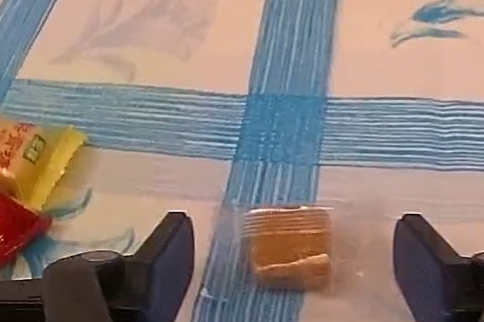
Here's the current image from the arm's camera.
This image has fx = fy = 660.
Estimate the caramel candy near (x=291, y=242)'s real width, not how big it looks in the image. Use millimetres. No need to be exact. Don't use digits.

Twenty-two millimetres.

